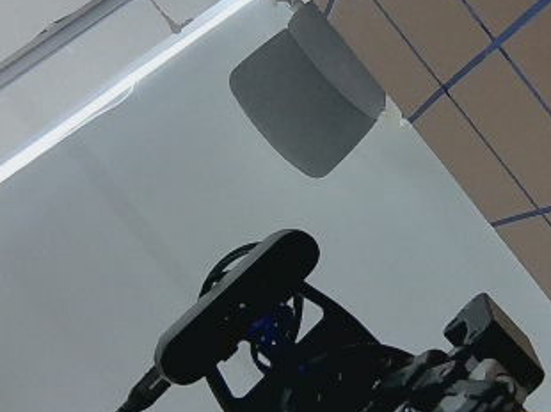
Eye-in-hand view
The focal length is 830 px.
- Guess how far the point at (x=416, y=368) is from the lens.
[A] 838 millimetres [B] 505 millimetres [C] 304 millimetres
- [C]
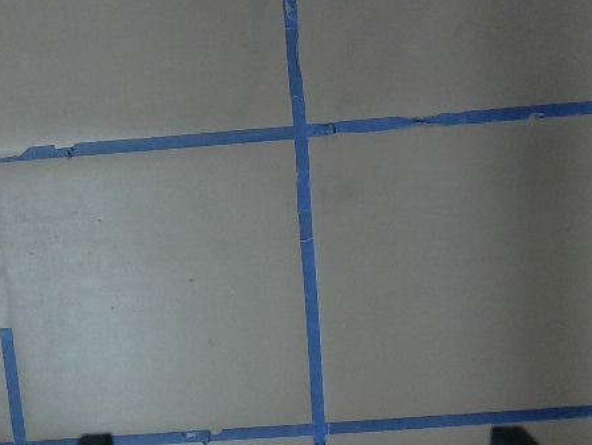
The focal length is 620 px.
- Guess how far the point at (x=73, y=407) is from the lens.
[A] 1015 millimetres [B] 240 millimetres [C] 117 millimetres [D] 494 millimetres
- [D]
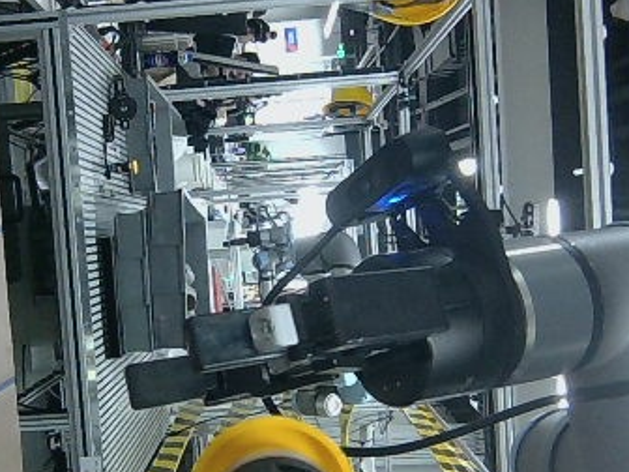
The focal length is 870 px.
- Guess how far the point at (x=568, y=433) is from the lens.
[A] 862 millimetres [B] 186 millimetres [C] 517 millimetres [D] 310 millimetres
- [C]
